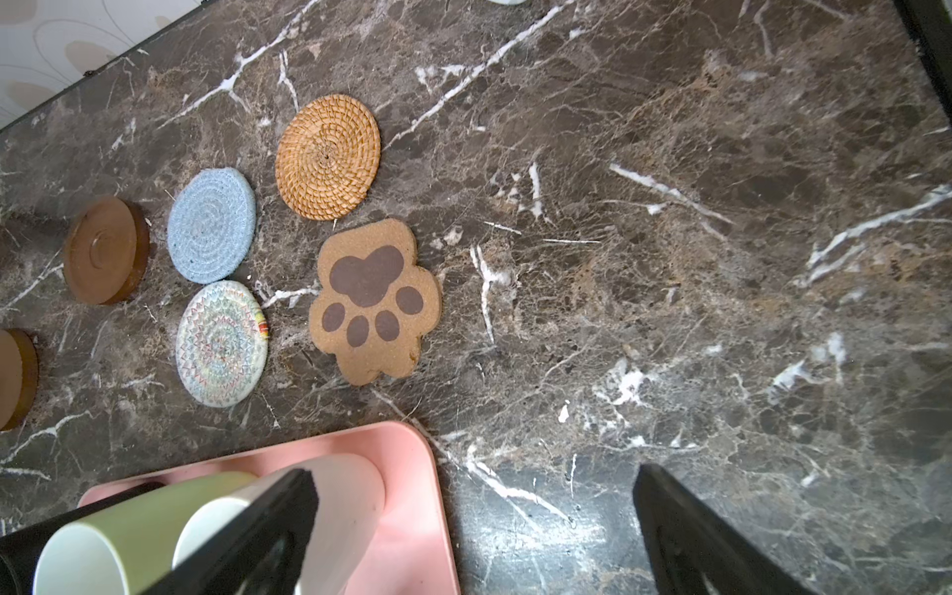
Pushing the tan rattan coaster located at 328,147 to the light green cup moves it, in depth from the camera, closer
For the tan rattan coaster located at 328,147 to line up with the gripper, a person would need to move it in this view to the right.
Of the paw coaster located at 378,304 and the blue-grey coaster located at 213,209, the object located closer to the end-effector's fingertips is the paw coaster.
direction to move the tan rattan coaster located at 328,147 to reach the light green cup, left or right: left
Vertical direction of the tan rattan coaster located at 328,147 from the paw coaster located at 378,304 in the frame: up
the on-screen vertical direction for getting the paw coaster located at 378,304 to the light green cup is down
